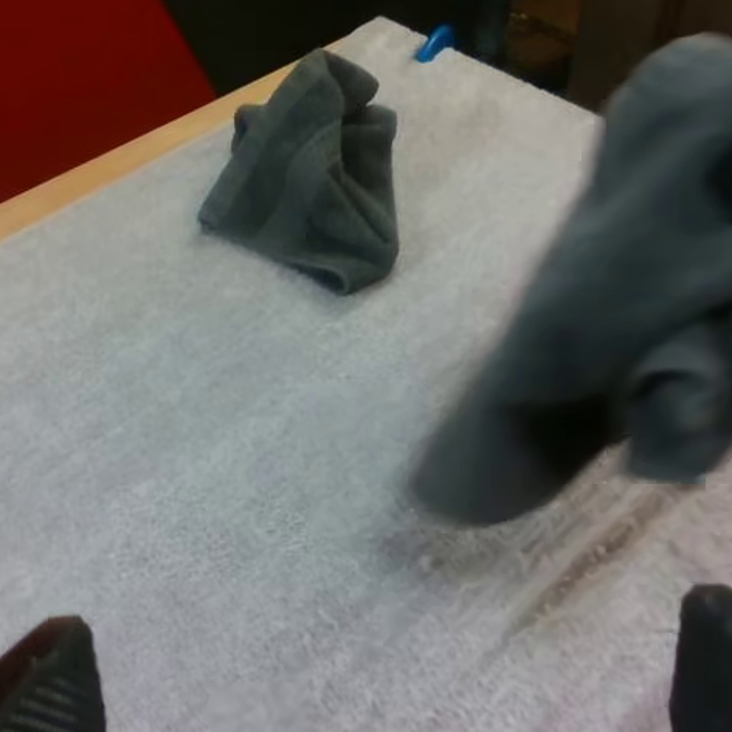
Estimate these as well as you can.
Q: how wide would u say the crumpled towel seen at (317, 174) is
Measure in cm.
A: 11.1
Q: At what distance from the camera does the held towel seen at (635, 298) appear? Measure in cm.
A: 25.0
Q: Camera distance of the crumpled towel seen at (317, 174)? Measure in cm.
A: 56.0
